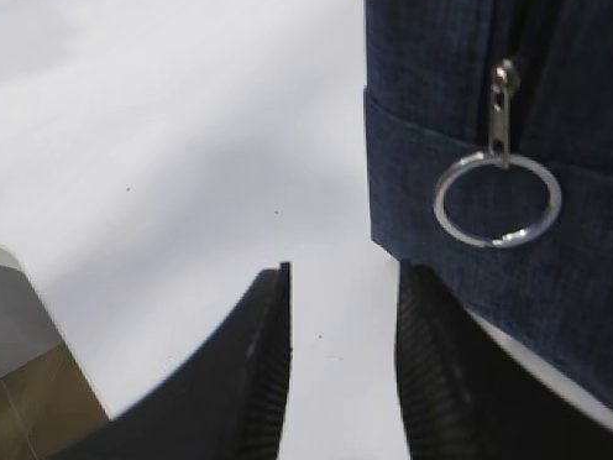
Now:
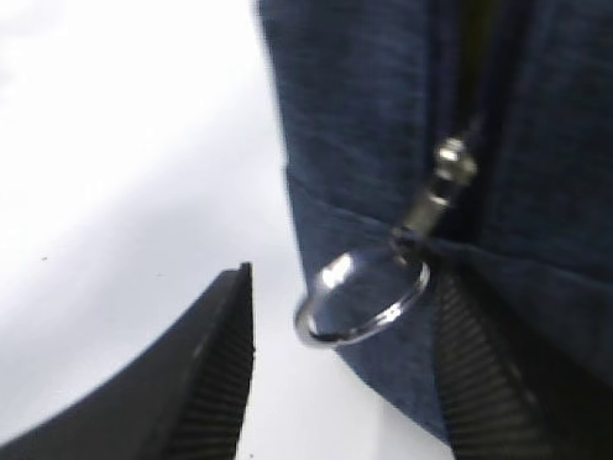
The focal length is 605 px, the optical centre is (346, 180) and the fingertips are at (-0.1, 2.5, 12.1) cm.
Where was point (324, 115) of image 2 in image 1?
[404, 44]
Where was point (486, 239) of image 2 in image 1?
[524, 145]
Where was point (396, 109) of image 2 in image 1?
[463, 39]
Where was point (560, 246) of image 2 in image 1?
[584, 147]
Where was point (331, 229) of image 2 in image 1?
[399, 140]
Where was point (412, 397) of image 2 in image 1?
[456, 282]
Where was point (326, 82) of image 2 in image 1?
[409, 17]
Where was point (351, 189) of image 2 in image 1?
[418, 106]
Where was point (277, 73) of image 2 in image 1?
[369, 10]
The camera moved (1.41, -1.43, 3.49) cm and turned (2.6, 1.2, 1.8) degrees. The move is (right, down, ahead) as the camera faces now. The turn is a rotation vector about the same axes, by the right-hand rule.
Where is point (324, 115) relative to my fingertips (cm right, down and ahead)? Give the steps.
Same point in image 1: (404, 44)
Lens distortion: small
Corrected for the turn = (404, 44) rotated by (-2.6, -1.2, -1.8) degrees = (387, 71)
Parallax in x = 387 − 324 = 63 px
Pixels from centre = 387 − 346 = 41 px
Depth = (focal length × move right − pixels from centre × move ahead) ÷ parallax = (605 × 1.41 − 41 × 3.49) ÷ 63 = (853.05 − 143.09) ÷ 63 = 709.96 ÷ 63 = 11.3 cm
Right of the camera = (x − centre x) × depth ÷ focal length = (324 − 346) × 11.3 ÷ 605 = -0.4 cm
Down from the camera = (y − centre y) × depth ÷ focal length = (115 − 180) × 11.3 ÷ 605 = -1.2 cm
Offset = (right, down, depth) − fingertips = (-0.4, -1.2, 11.3) − (-0.1, 2.5, 12.1) = (-0.3, -3.7, -0.8) cm
Would closing now pinch that exact spot? no
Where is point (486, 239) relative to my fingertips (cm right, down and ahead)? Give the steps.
Same point in image 1: (524, 145)
Lens distortion: small
Corrected for the turn = (524, 145) rotated by (-2.6, -1.2, -1.8) degrees = (509, 167)
Parallax in y = 167 − 239 = -72 px
Pixels from centre = 167 − 180 = -13 px
Depth = (focal length × move down − pixels from centre × move ahead) ÷ parallax = (605 × (-1.43) − (-13) × 3.49) ÷ (-72) = (-865.15 − (-45.37)) ÷ (-72) = -819.78 ÷ (-72) = 11.4 cm
Right of the camera = (x − centre x) × depth ÷ focal length = (486 − 346) × 11.4 ÷ 605 = 2.6 cm
Down from the camera = (y − centre y) × depth ÷ focal length = (239 − 180) × 11.4 ÷ 605 = 1.1 cm
Offset = (right, down, depth) − fingertips = (2.6, 1.1, 11.4) − (-0.1, 2.5, 12.1) = (2.7, -1.4, -0.7) cm
Would closing now pinch that exact spot? maybe
